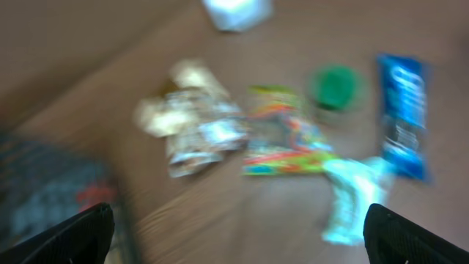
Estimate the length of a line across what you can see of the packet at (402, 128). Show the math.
Physical size ≈ 18.4 cm
Edge pixels: (401, 57), (404, 175)
Apparent size = sqrt((404 - 401)^2 + (175 - 57)^2) = 118 px
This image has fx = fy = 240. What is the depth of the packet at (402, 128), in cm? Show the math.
Distance from the camera = focal length * physical size / apparent size = 240 * 18.4 / 118 = 37.4 cm
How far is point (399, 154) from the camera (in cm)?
33.3
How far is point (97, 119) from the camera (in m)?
0.53
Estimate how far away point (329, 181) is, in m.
0.38
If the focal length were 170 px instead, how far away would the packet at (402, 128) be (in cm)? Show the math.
Distance from the camera = focal length * physical size / apparent size = 170 * 18.4 / 118 = 26.5 cm
